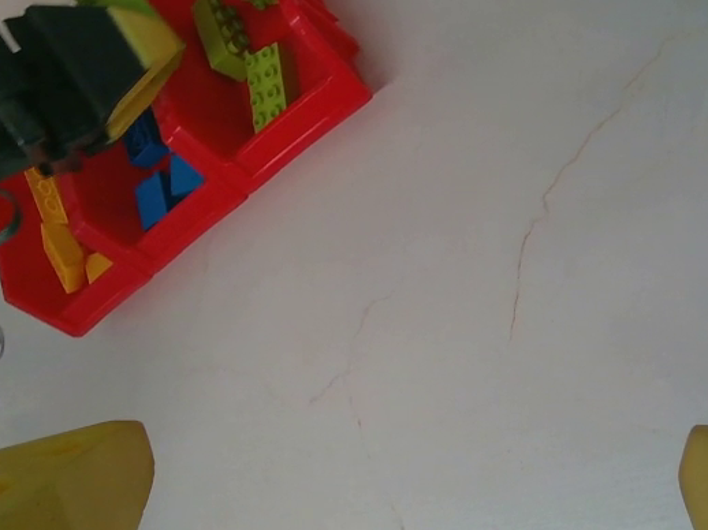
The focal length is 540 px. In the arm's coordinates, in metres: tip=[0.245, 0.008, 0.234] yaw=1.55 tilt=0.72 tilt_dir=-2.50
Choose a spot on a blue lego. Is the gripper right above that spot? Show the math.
Blue lego: at (145, 146)
Where the gripper would land: (610, 348)
Error right in the image ≈ -0.367 m
Error up in the image ≈ 0.154 m
Image right, in the arm's axes = (cos(yaw), sin(yaw)) = (cos(1.55), sin(1.55)) = (0.021, 1.000)
Image up, in the arm's axes = (-sin(yaw), cos(yaw)) = (-1.000, 0.021)
Move = error right * image right + error up * image up = -0.367 * (0.021, 1.000) + 0.154 * (-1.000, 0.021) = (-0.162, -0.364) m
Target = tip + move = (0.245, 0.008) + (-0.162, -0.364) = (0.083, -0.356) m
Distance to move = sqrt((-0.162)^2 + (-0.364)^2) = 0.398 m
Lined up (within 0.02 m)? 0.398 >= 0.02, so no
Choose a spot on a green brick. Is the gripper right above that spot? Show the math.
Green brick: at (218, 23)
Where the gripper would land: (610, 348)
Error right in the image ≈ -0.274 m
Error up in the image ≈ 0.235 m
Image right, in the arm's axes = (cos(yaw), sin(yaw)) = (cos(1.55), sin(1.55)) = (0.021, 1.000)
Image up, in the arm's axes = (-sin(yaw), cos(yaw)) = (-1.000, 0.021)
Move = error right * image right + error up * image up = -0.274 * (0.021, 1.000) + 0.235 * (-1.000, 0.021) = (-0.241, -0.269) m
Target = tip + move = (0.245, 0.008) + (-0.241, -0.269) = (0.004, -0.261) m
Distance to move = sqrt((-0.241)^2 + (-0.269)^2) = 0.361 m
Lined up (within 0.02 m)? 0.361 >= 0.02, so no
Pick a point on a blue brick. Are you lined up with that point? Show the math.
Blue brick: at (152, 194)
Where the gripper would land: (610, 348)
Error right in the image ≈ -0.341 m
Error up in the image ≈ 0.109 m
Image right, in the arm's axes = (cos(yaw), sin(yaw)) = (cos(1.55), sin(1.55)) = (0.021, 1.000)
Image up, in the arm's axes = (-sin(yaw), cos(yaw)) = (-1.000, 0.021)
Move = error right * image right + error up * image up = -0.341 * (0.021, 1.000) + 0.109 * (-1.000, 0.021) = (-0.116, -0.339) m
Target = tip + move = (0.245, 0.008) + (-0.116, -0.339) = (0.129, -0.331) m
Distance to move = sqrt((-0.116)^2 + (-0.339)^2) = 0.358 m
Lined up (within 0.02 m)? 0.358 >= 0.02, so no
